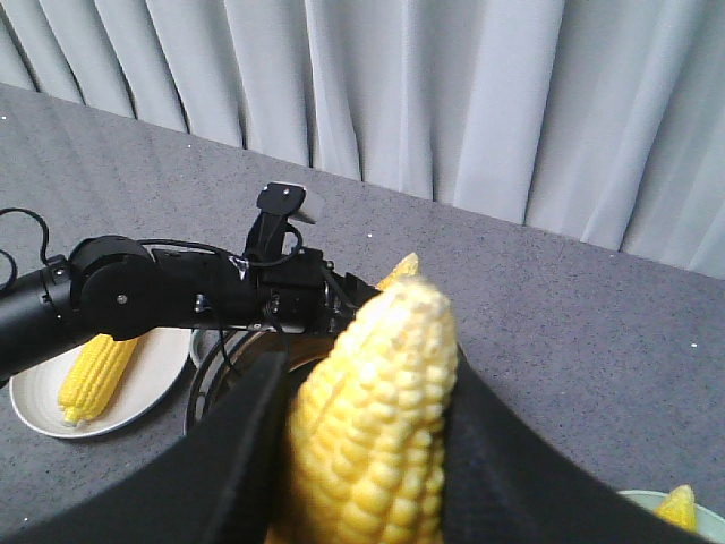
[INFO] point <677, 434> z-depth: 21.5 inches
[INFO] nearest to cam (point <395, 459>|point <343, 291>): Point <395, 459>
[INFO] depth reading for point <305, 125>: 33.3 inches
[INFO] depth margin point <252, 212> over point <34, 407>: 8.5 inches
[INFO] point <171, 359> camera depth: 25.1 inches
